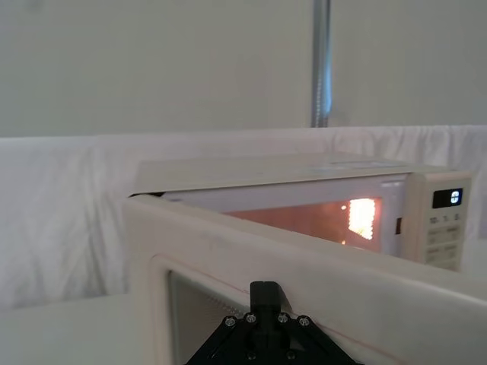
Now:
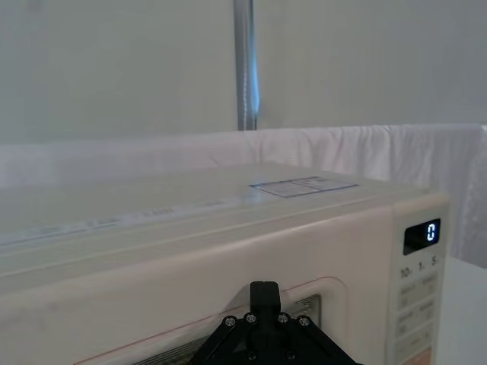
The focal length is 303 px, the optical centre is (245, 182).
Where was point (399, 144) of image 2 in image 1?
[459, 142]
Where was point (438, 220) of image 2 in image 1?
[461, 189]
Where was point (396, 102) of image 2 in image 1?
[463, 103]
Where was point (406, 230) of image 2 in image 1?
[435, 192]
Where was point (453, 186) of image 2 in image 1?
out of view
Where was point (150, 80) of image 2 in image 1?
[244, 86]
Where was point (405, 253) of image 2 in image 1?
[433, 207]
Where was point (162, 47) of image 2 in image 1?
[255, 60]
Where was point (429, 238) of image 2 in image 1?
[453, 201]
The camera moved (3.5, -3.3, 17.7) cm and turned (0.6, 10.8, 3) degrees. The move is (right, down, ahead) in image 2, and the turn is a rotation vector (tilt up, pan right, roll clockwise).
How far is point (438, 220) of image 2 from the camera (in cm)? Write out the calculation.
Same point in image 1: (461, 189)
Lens distortion: small
Corrected for the turn = (461, 189) rotated by (-0.6, -10.8, -3) degrees = (384, 183)
Parallax in x = 384 - 438 = -54 px
Pixels from centre = 384 - 245 = 139 px
Depth = (focal length · move right - pixels from centre · move ahead) / parallax = (303 · 3.5 - 139 · 17.7) / (-54) = (1060.5 - 2460.3) / (-54) = -1399.8 / (-54) = 25.9 cm
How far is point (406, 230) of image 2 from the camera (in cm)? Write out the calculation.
Same point in image 1: (435, 192)
Lens distortion: small
Corrected for the turn = (435, 192) rotated by (-0.6, -10.8, -3) degrees = (363, 186)
Parallax in y = 186 - 230 = -44 px
Pixels from centre = 186 - 182 = 4 px
Depth = (focal length · move down - pixels from centre · move ahead) / parallax = (303 · (-3.3) - 4 · 17.7) / (-44) = (-999.9 - 70.8) / (-44) = -1070.7 / (-44) = 24.3 cm
